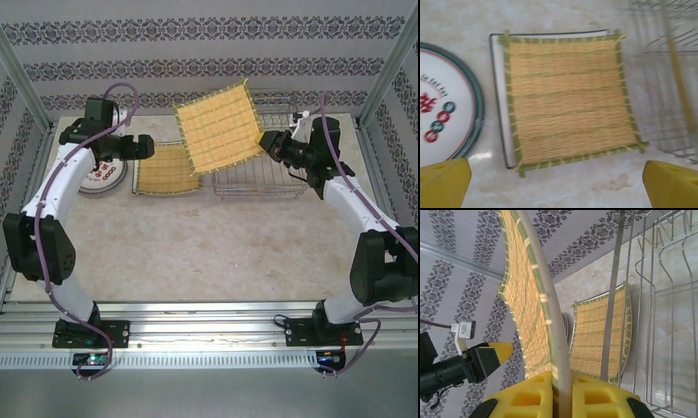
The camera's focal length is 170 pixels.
**Question:** Distance of the white square plate at x=498, y=86 from the lens, in cm?
**Answer:** 27.0 cm

**Question:** the spot at x=615, y=196 vs the spot at x=427, y=59, which is further away
**Answer:** the spot at x=615, y=196

**Question:** Camera distance of the spot at x=464, y=90, in cm?
**Answer:** 23.9 cm

